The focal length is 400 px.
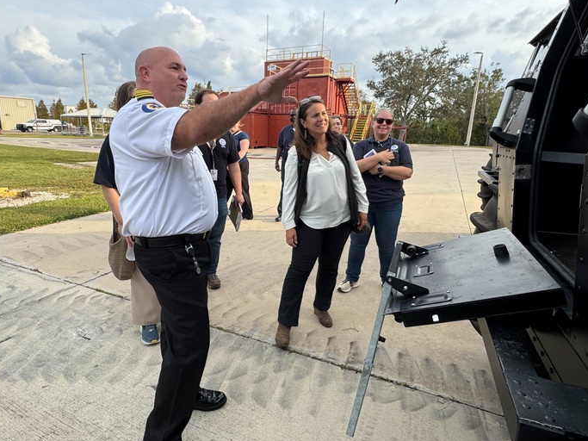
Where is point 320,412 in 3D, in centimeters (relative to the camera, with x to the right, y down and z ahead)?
(14, 105, 224)

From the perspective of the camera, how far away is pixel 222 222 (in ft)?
12.4

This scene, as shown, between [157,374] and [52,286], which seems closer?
[157,374]

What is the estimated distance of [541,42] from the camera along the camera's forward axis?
330 cm

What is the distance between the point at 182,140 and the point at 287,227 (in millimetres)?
1501

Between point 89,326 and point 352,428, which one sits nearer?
point 352,428

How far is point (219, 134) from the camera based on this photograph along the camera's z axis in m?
1.35

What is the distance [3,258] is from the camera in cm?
424

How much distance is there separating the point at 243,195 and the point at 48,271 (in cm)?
214

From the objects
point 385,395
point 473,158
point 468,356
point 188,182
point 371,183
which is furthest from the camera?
point 473,158

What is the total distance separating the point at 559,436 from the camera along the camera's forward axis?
1108mm

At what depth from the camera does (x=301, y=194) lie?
2751 millimetres

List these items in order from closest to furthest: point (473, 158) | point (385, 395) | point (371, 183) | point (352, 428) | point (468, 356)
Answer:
point (352, 428) → point (385, 395) → point (468, 356) → point (371, 183) → point (473, 158)

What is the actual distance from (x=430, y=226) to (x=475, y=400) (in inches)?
158

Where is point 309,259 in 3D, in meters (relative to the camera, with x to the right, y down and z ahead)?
(0.10, 0.27, 2.80)

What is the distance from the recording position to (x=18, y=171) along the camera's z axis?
438 inches

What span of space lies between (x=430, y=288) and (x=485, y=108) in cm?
4094

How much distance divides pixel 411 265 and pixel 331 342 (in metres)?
1.18

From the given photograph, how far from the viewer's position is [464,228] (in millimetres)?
6103

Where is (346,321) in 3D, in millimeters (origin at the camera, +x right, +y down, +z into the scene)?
(413, 806, 3248)

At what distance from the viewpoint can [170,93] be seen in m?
1.70

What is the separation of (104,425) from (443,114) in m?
41.3

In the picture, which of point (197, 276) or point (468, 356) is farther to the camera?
point (468, 356)
